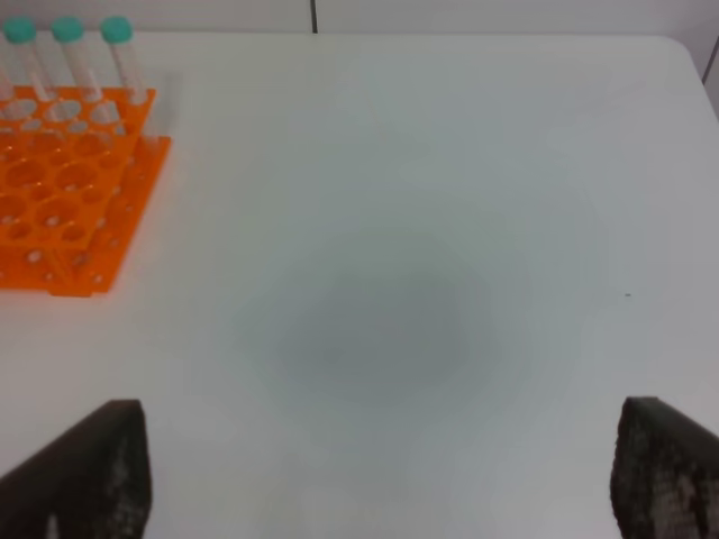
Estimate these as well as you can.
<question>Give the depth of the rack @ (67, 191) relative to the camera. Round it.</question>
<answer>~47 centimetres</answer>
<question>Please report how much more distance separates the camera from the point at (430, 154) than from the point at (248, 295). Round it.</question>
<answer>~10 centimetres</answer>
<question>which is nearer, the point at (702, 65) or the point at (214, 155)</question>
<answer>the point at (214, 155)</answer>
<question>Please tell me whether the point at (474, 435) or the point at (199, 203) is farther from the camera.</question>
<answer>the point at (199, 203)</answer>
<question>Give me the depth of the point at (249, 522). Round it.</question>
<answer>~37 centimetres</answer>
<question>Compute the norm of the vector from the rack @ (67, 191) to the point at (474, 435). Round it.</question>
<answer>~32 centimetres</answer>
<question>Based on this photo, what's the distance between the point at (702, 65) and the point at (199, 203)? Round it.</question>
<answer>~53 centimetres</answer>
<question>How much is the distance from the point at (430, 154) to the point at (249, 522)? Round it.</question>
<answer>~33 centimetres</answer>
